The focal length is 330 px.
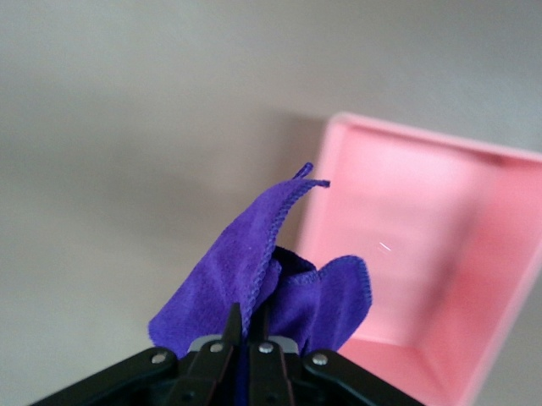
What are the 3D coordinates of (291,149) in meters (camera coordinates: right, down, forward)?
(0.023, -0.067, 0.401)

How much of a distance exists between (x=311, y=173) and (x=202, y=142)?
0.456 feet

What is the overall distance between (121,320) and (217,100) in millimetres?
355

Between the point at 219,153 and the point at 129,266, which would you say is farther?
the point at 129,266

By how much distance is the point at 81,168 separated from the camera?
41.4cm

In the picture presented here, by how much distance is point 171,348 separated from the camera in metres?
0.19

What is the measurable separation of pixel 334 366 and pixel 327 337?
0.236ft

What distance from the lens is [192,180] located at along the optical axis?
417 mm

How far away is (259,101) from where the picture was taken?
384 millimetres

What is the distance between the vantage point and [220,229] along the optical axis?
43.7 centimetres

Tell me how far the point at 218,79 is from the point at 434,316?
0.44 meters

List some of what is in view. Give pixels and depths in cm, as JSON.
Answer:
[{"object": "cloth", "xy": [254, 271], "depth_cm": 14.8}, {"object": "pink bin", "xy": [509, 279], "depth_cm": 35.6}]

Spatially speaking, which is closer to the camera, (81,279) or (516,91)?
(516,91)

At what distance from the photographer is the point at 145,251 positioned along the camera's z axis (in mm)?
451

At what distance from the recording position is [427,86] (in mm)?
374

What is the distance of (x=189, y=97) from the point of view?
0.39m

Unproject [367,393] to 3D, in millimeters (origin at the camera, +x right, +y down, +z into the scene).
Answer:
(27, 54, 93)

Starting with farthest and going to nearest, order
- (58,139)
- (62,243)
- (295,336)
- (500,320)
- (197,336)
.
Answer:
(62,243), (58,139), (500,320), (197,336), (295,336)
